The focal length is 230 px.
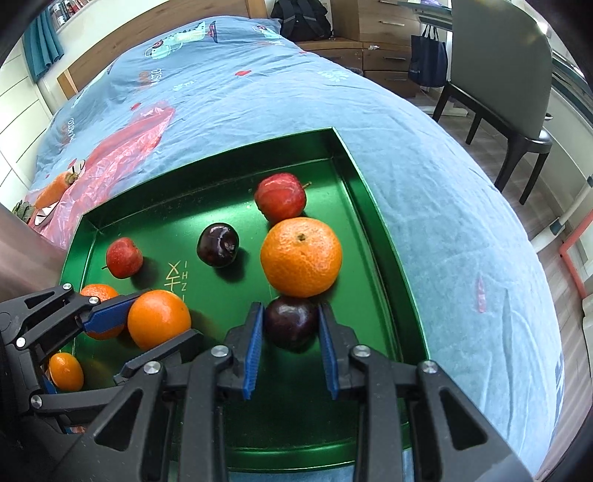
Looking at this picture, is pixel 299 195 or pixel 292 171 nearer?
pixel 299 195

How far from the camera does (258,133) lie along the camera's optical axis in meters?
0.226

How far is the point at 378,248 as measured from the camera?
0.418ft

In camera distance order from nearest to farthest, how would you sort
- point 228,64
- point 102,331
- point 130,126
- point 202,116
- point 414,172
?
point 102,331 → point 414,172 → point 202,116 → point 130,126 → point 228,64

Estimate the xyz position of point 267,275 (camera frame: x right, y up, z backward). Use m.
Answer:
(-0.012, -0.015, -0.122)

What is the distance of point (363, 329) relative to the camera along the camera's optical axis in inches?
4.65

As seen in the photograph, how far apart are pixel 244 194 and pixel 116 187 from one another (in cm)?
18.6

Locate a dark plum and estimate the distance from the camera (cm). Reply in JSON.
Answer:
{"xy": [291, 320], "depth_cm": 10.5}

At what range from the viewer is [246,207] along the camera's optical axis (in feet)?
0.583

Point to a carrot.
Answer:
(55, 189)

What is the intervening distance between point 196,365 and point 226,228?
0.301ft

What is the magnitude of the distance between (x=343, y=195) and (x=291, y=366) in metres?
0.124

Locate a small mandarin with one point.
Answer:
(65,370)

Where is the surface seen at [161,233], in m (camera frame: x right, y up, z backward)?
(-0.116, 0.014, -0.183)

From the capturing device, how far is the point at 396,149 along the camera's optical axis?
0.178 metres

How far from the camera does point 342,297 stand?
0.130m

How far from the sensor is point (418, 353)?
8.6cm

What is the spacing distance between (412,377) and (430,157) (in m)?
0.182

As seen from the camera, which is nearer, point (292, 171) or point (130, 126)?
point (292, 171)

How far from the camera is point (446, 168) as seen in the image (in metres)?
0.156

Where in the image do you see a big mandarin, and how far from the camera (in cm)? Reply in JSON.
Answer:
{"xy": [301, 257], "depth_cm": 10.9}

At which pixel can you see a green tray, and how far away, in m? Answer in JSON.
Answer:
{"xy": [385, 237], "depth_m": 0.113}
